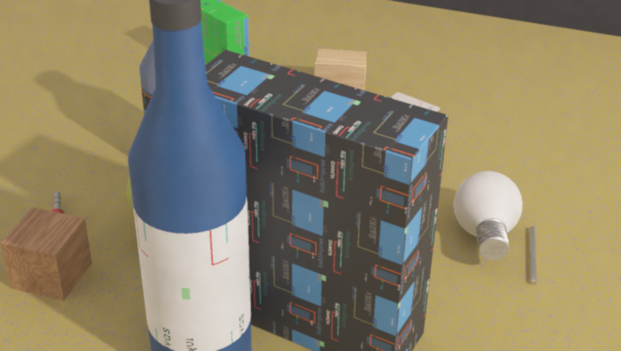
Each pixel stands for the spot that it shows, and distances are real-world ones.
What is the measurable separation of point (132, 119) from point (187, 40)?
1.474 ft

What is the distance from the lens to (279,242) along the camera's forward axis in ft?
2.316

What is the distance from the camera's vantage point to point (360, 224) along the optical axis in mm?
657

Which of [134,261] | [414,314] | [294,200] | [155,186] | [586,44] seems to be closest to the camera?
[155,186]

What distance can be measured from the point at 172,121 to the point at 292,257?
16.0 centimetres

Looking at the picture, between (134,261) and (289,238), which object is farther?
(134,261)

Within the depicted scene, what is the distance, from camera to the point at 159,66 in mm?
588

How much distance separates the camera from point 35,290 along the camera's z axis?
79.7 centimetres

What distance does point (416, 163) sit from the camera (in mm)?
617

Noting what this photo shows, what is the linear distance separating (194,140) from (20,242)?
9.72 inches

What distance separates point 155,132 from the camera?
60.5 cm

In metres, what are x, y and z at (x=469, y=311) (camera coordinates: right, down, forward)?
(0.128, 0.109, 0.790)

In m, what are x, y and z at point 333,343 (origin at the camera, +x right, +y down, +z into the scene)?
(0.017, 0.126, 0.735)

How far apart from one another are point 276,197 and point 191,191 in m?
0.089

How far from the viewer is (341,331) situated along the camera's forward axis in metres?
0.724

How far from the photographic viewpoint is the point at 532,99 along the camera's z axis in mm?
1051

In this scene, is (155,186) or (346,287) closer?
(155,186)

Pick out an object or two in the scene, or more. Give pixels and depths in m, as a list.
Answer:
- box [334,205]: 0.659 m
- bulb [488,211]: 0.822 m
